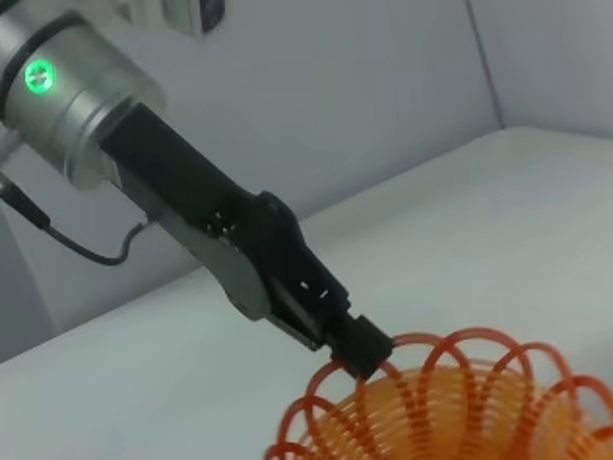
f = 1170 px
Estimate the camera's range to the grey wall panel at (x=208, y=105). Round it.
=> approx. 89 cm
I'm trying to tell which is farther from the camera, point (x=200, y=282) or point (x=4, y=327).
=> point (x=4, y=327)
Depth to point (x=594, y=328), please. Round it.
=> approx. 60 cm
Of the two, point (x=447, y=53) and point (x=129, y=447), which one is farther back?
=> point (x=447, y=53)
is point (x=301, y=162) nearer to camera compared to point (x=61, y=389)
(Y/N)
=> N
